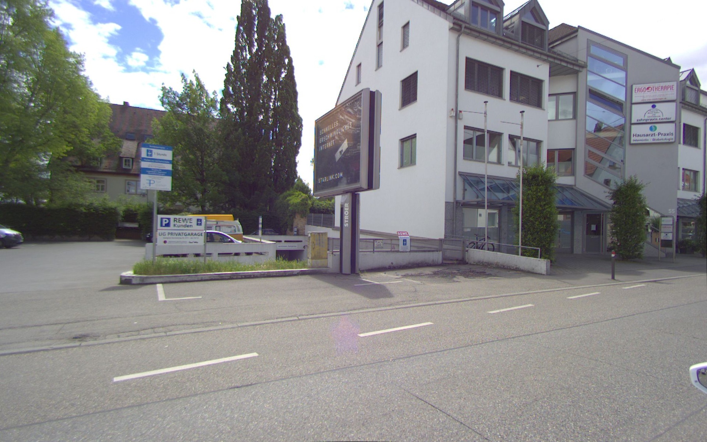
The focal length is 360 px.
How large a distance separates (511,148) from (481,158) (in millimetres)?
2310

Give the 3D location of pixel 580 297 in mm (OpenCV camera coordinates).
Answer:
(5071, 1595, 8199)

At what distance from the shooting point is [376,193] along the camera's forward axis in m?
22.5

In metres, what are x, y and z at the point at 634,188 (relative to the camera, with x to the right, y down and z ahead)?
(13.42, -1.62, 17.51)

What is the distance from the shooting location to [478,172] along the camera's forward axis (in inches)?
704

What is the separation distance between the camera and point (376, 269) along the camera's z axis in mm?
11924

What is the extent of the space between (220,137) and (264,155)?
590 cm

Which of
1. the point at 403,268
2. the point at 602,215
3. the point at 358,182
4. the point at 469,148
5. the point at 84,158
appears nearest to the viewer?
the point at 358,182

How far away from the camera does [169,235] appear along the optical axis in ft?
32.7

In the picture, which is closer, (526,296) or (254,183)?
(526,296)

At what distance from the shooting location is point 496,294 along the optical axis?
821 cm

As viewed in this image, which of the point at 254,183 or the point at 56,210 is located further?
the point at 254,183

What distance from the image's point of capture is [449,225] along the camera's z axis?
56.2 feet

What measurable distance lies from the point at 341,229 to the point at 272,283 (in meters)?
3.07

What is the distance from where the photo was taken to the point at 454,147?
17.2m

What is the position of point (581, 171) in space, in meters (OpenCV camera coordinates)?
(13.02, -2.89, 20.92)

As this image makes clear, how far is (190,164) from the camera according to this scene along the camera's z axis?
36683mm

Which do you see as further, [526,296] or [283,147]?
[283,147]

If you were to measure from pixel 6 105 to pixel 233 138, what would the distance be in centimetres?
1884

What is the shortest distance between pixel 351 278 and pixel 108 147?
50.1m

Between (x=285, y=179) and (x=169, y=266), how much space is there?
1354 inches

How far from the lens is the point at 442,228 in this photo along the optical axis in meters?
17.0

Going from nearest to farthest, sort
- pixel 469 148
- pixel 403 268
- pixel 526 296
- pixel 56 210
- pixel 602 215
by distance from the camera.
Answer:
pixel 526 296 < pixel 403 268 < pixel 469 148 < pixel 602 215 < pixel 56 210
